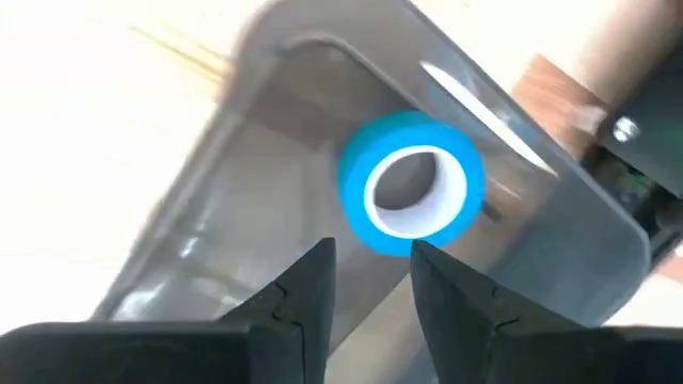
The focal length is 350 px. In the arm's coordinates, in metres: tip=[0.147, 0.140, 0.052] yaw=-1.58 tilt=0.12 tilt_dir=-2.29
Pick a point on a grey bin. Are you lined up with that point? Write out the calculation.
Grey bin: at (203, 230)
Spot straight below the gripper: (360, 200)
Error right in the image ≈ -0.077 m
Error up in the image ≈ -0.031 m
Image right, in the arm's axes = (cos(yaw), sin(yaw)) = (cos(-1.58), sin(-1.58)) = (-0.009, -1.000)
Image up, in the arm's axes = (-sin(yaw), cos(yaw)) = (1.000, -0.009)
Move = error right * image right + error up * image up = -0.077 * (-0.009, -1.000) + (-0.031) * (1.000, -0.009) = (-0.030, 0.077) m
Goal = tip + move = (0.147, 0.140) + (-0.030, 0.077) = (0.117, 0.217) m
Distance to move = sqrt((-0.030)^2 + 0.077^2) = 0.083 m
Lined up (within 0.02 m)? 0.083 >= 0.02, so no
